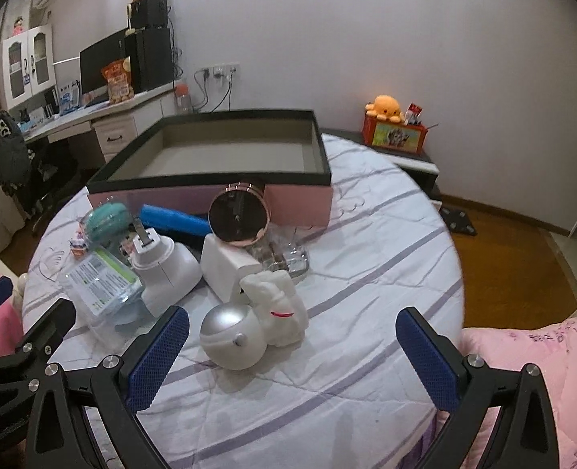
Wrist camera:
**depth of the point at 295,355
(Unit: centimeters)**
I'd estimate 15.2 centimeters.

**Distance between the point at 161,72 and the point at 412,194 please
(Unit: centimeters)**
Straight line: 143.1 centimeters.

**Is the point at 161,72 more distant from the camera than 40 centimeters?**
yes

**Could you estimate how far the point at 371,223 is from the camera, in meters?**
Approximately 0.254 meters.

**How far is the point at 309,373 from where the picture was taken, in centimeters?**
The point at 309,373 sits about 14.2 centimeters away.

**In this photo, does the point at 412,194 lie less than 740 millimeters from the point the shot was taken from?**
yes

